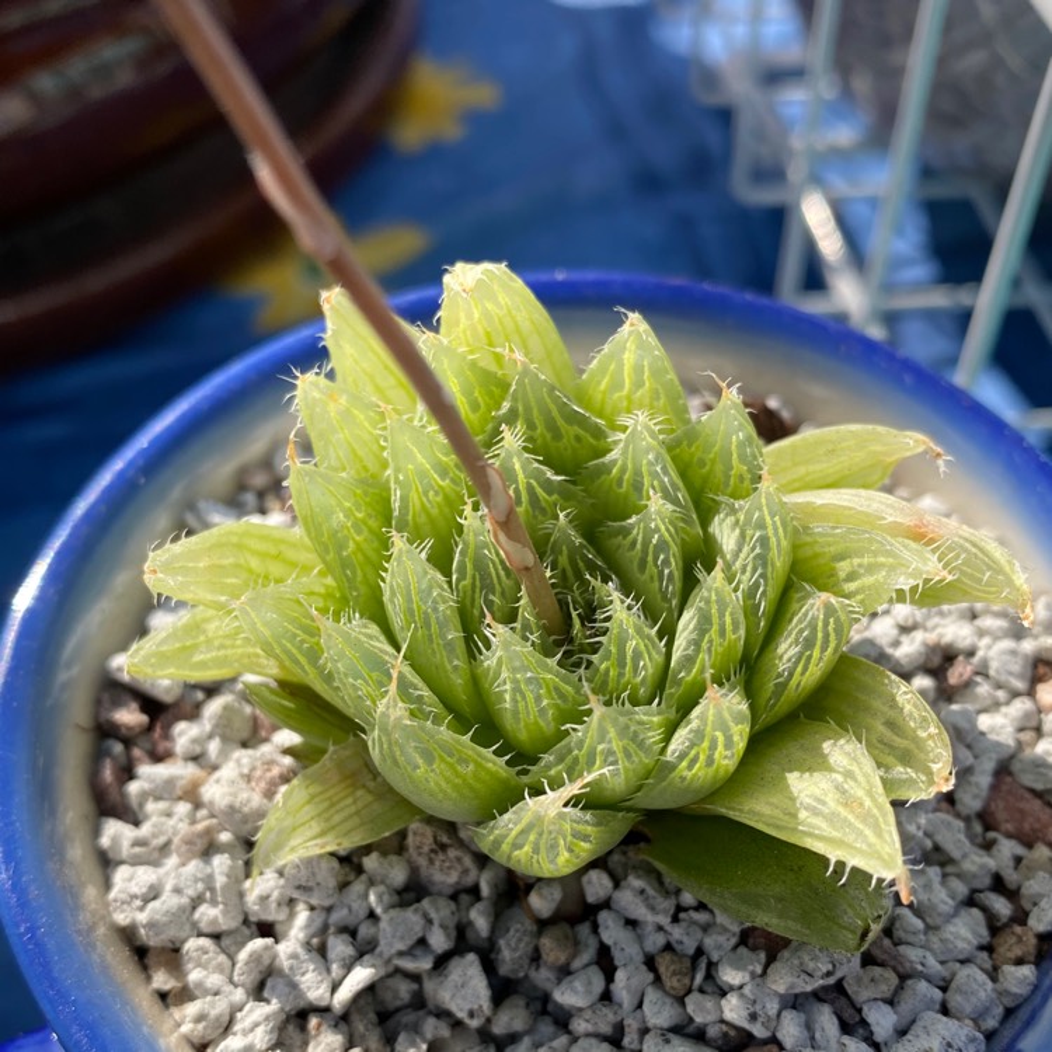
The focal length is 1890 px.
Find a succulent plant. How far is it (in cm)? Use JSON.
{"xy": [641, 601], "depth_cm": 15.1}
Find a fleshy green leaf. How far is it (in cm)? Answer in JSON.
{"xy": [766, 880], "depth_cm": 14.9}
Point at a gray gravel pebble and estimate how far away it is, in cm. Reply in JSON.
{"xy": [807, 968], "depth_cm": 15.1}
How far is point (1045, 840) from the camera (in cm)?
16.2
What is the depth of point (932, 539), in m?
0.151
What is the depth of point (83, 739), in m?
0.171
